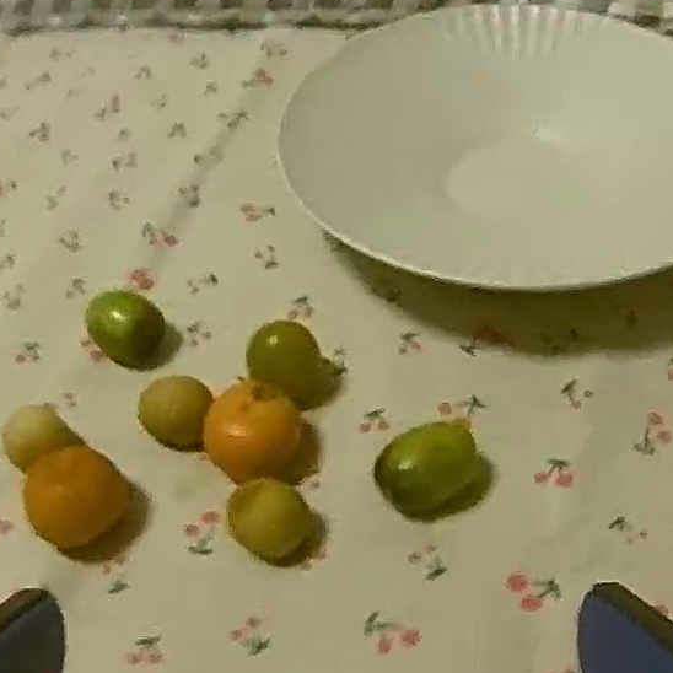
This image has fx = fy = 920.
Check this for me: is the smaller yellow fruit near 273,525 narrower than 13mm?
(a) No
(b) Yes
a
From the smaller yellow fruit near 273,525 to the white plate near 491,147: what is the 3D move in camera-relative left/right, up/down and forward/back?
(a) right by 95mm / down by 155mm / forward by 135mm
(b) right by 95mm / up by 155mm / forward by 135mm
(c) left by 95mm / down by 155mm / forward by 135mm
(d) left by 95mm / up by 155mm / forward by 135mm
b
